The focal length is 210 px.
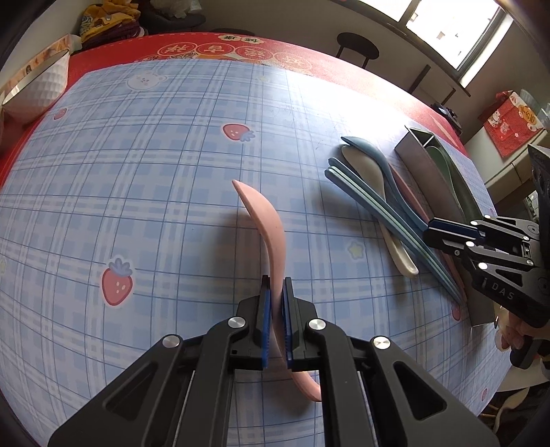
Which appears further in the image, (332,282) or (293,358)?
(332,282)

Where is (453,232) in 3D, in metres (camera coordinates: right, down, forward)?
(0.159, 0.003, 0.137)

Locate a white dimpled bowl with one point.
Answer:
(38, 89)

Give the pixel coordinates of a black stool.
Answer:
(358, 48)

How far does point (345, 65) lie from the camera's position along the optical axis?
370 millimetres

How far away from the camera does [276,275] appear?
11.3cm

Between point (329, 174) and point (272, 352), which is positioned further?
point (329, 174)

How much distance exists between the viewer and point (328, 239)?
15.5 cm

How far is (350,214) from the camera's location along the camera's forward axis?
17.1 centimetres

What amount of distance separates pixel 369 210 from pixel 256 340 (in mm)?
137

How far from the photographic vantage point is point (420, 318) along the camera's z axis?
0.15 metres

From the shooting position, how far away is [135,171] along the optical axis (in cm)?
13.8

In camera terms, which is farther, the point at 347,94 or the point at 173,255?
the point at 347,94

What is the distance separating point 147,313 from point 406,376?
0.13 metres

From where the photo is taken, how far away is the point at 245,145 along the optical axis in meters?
0.17

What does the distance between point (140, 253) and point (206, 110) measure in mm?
152

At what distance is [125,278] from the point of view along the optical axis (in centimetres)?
10.7

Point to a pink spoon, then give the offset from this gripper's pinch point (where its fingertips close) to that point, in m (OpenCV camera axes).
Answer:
(268, 224), offset (-0.002, -0.037, -0.013)

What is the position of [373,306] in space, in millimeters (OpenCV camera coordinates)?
(77, 59, 141)

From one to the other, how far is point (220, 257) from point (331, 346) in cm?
8.9
